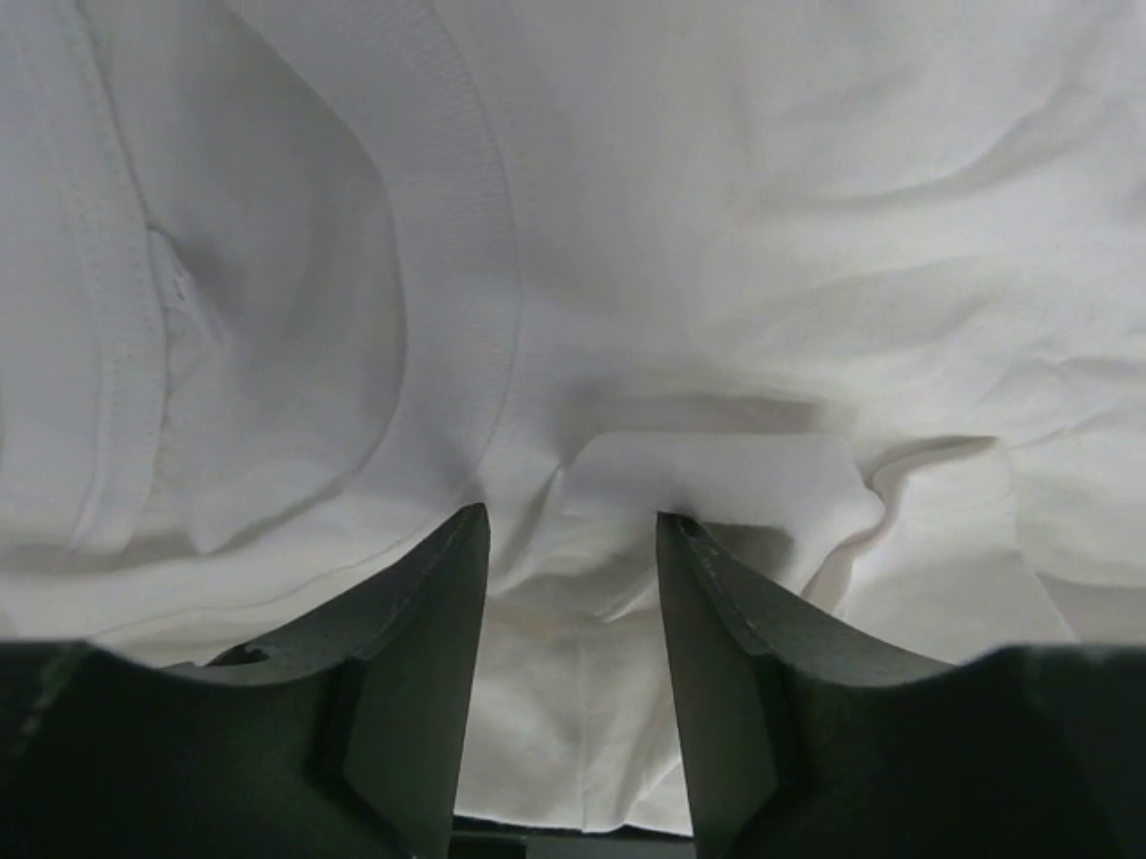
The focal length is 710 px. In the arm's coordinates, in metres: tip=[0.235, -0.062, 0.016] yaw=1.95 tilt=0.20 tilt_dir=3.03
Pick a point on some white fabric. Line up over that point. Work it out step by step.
White fabric: at (364, 267)
Going straight down, the gripper lands at: (568, 521)
Offset right in the picture ≈ -0.031 m
Offset up in the picture ≈ 0.059 m
Picture right, in the arm's axes = (cos(yaw), sin(yaw)) = (cos(1.95), sin(1.95)) = (-0.370, 0.929)
Picture up, in the arm's axes = (-sin(yaw), cos(yaw)) = (-0.929, -0.370)
Move = offset right × picture right + offset up × picture up = -0.031 × (-0.370, 0.929) + 0.059 × (-0.929, -0.370) = (-0.043, -0.051) m
Goal = tip + move = (0.235, -0.062) + (-0.043, -0.051) = (0.192, -0.113) m
Length of the move = √((-0.043)² + (-0.051)²) = 0.067 m
Lined up before the move (within 0.02 m)? 0.067 ≥ 0.02, so no
